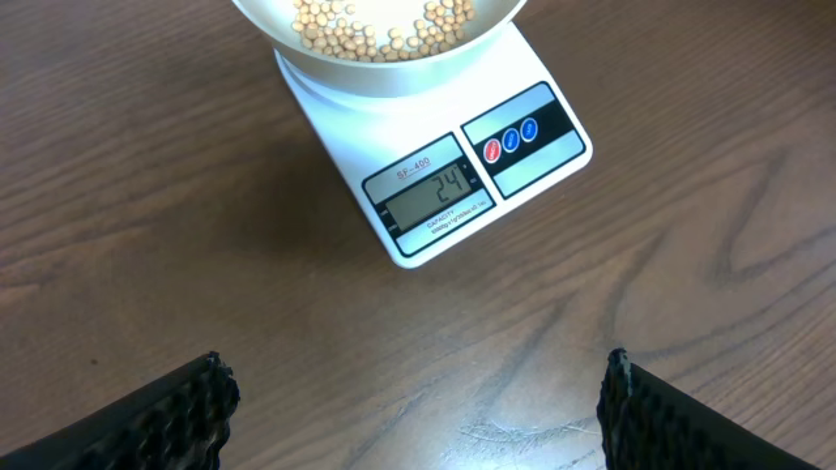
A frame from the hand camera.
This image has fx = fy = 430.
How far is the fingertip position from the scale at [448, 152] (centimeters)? 19.3 cm
